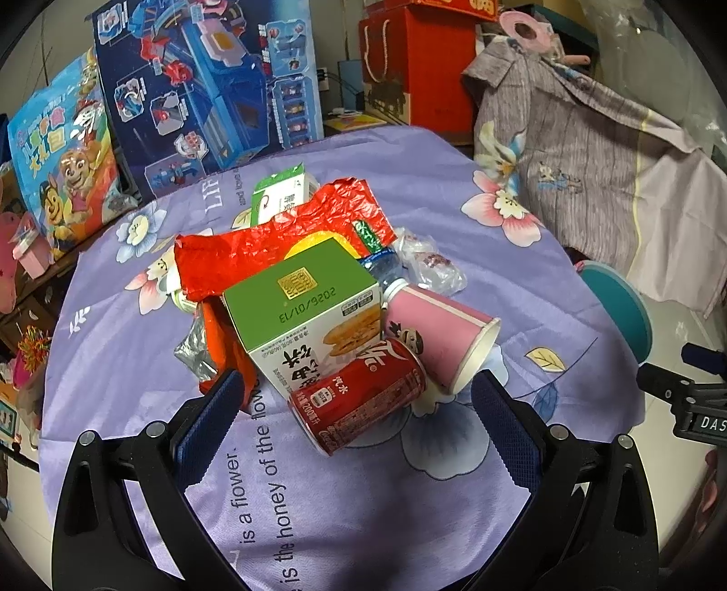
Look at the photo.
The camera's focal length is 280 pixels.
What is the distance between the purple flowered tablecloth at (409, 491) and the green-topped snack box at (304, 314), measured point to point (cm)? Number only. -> 15.8
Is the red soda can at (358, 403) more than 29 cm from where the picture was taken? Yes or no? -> no
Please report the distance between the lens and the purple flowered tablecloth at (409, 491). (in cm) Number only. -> 17.4
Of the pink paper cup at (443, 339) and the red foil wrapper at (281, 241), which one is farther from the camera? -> red foil wrapper
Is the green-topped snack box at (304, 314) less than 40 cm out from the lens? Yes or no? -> yes
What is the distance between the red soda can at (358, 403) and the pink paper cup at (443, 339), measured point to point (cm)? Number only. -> 7.8
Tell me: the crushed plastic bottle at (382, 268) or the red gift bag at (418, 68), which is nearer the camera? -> crushed plastic bottle
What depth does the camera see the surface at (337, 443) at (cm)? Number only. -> 16.8
